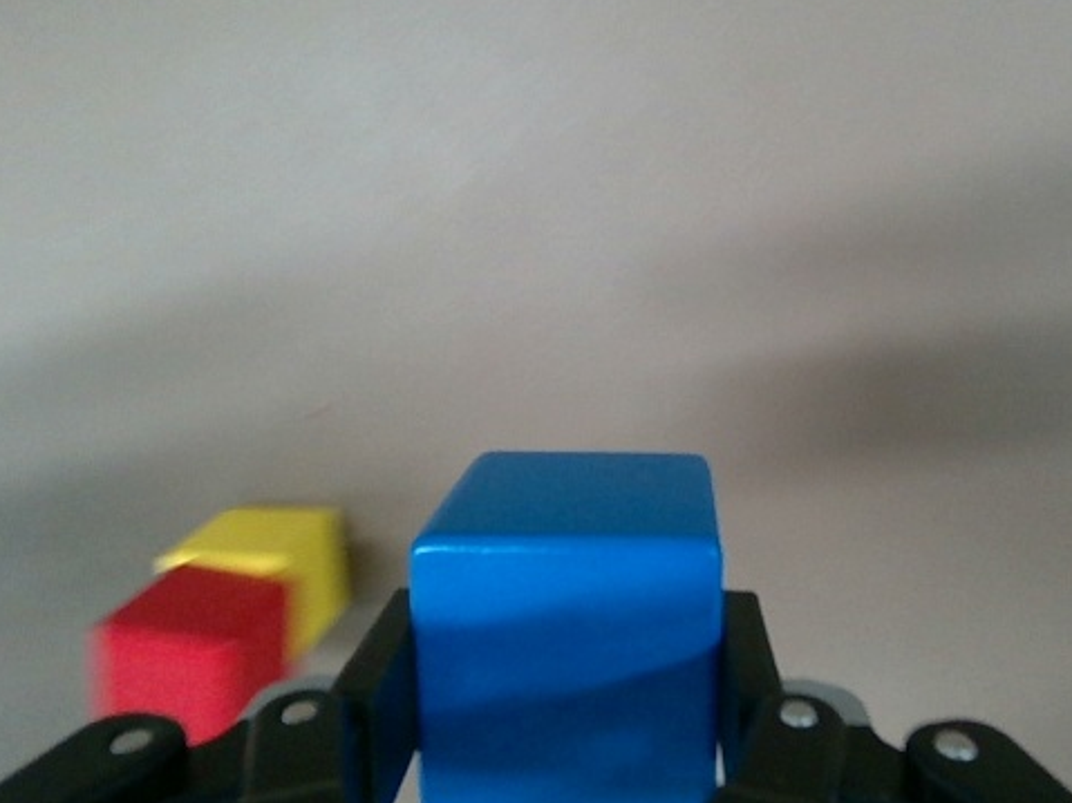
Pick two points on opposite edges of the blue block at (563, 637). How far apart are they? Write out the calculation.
Physical size ≈ 4.8 cm
Edge pixels: (414, 636), (718, 640)
Size in pixels = sqrt((718 - 414)^2 + (640 - 636)^2) = 304 px
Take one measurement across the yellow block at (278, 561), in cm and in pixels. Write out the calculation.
Physical size ≈ 6.7 cm
Edge pixels: (215, 519), (346, 606)
Size in pixels = sqrt((346 - 215)^2 + (606 - 519)^2) = 157 px
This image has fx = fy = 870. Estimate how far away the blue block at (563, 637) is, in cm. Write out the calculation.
Distance from the camera = focal length * physical size / size in pixels = 870 * 4.8 / 304 = 13.7 cm
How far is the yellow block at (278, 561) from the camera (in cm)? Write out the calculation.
Distance from the camera = focal length * physical size / size in pixels = 870 * 6.7 / 157 = 37.1 cm
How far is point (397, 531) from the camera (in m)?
0.380
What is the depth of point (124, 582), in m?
0.401
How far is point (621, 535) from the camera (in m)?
0.135
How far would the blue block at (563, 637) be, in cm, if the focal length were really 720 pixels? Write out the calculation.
Distance from the camera = focal length * physical size / size in pixels = 720 * 4.8 / 304 = 11.4 cm
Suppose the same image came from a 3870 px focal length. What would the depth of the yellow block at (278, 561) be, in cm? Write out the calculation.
Distance from the camera = focal length * physical size / size in pixels = 3870 * 6.7 / 157 = 165.2 cm
